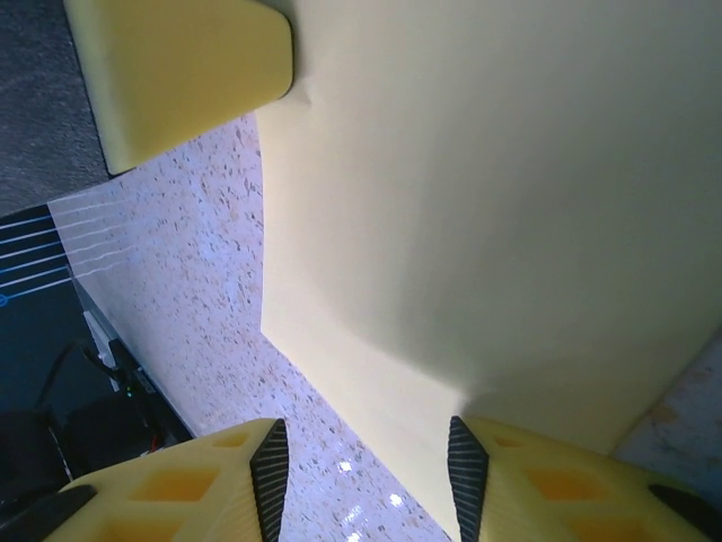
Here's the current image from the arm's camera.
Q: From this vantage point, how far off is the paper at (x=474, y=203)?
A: The distance between the lens and the paper at (x=474, y=203) is 7.3 centimeters.
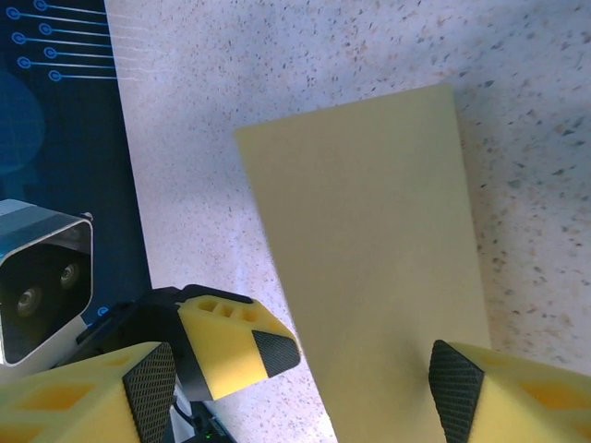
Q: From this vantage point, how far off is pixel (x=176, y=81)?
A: The distance between the lens and pixel (x=176, y=81) is 39.7 centimeters.
